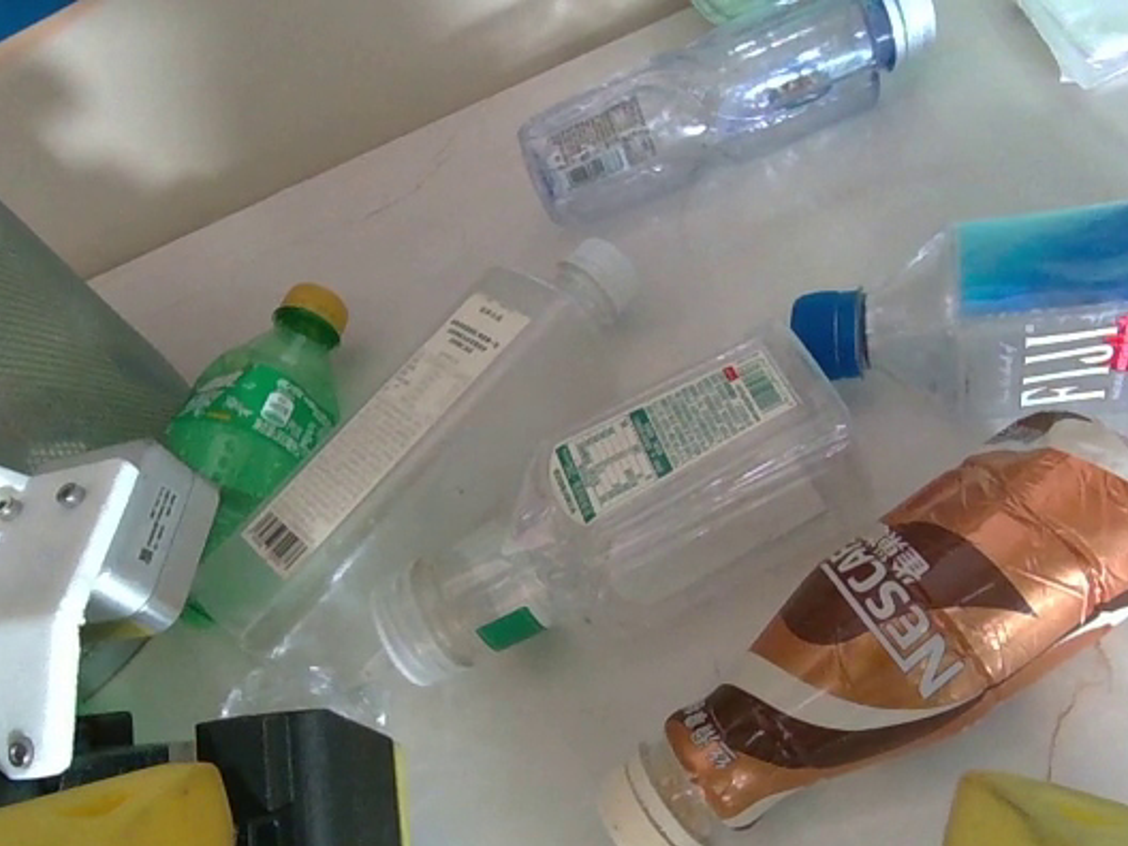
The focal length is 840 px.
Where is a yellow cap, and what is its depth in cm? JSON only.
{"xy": [308, 298], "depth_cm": 38.2}
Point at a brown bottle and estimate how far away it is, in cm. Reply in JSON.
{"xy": [1039, 543], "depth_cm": 19.4}
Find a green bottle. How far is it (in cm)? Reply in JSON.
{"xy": [261, 411], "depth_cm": 33.8}
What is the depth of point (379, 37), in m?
0.498
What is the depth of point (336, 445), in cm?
30.2
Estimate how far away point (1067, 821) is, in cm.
7.8
